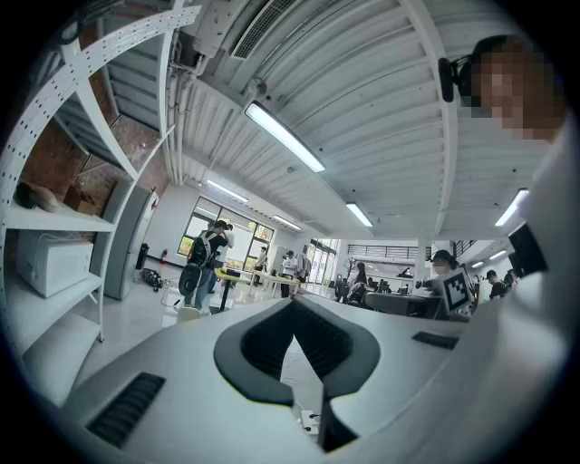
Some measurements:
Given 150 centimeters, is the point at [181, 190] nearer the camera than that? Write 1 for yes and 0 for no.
0

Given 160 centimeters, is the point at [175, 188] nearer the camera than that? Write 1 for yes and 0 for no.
0

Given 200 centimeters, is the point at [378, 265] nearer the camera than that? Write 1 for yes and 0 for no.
0

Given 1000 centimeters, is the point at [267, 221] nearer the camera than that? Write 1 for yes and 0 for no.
1

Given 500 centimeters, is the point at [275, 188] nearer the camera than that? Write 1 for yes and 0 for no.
1

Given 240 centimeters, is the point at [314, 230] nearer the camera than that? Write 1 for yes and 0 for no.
0

